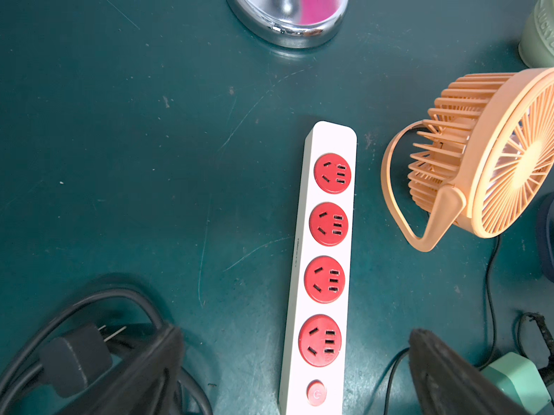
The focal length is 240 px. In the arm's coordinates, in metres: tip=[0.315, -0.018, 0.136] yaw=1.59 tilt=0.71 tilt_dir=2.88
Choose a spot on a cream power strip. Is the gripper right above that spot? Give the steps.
Cream power strip: pixel (323, 258)
Spot straight below the gripper: (264, 297)
Offset right in the picture ≈ 0.046 m
Offset up in the picture ≈ 0.031 m
Picture right, in the arm's axes = (cos(yaw), sin(yaw)) = (cos(1.59), sin(1.59)) = (-0.019, 1.000)
Picture up, in the arm's axes = (-sin(yaw), cos(yaw)) = (-1.000, -0.019)
Move = offset right × picture right + offset up × picture up = 0.046 × (-0.019, 1.000) + 0.031 × (-1.000, -0.019) = (-0.032, 0.045) m
New position = tip + move = (0.315, -0.018) + (-0.032, 0.045) = (0.283, 0.027) m
Distance to move = √((-0.032)² + 0.045²) = 0.055 m
Lined up (within 0.02 m)? 0.055 ≥ 0.02, so no
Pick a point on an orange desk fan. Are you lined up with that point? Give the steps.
Orange desk fan: pixel (492, 154)
Spot straight below the gripper: (264, 297)
Offset right in the picture ≈ 0.142 m
Offset up in the picture ≈ 0.095 m
Picture right, in the arm's axes = (cos(yaw), sin(yaw)) = (cos(1.59), sin(1.59)) = (-0.019, 1.000)
Picture up, in the arm's axes = (-sin(yaw), cos(yaw)) = (-1.000, -0.019)
Move = offset right × picture right + offset up × picture up = 0.142 × (-0.019, 1.000) + 0.095 × (-1.000, -0.019) = (-0.098, 0.140) m
New position = tip + move = (0.315, -0.018) + (-0.098, 0.140) = (0.217, 0.122) m
Distance to move = √((-0.098)² + 0.140²) = 0.171 m
Lined up (within 0.02 m)? 0.171 ≥ 0.02, so no
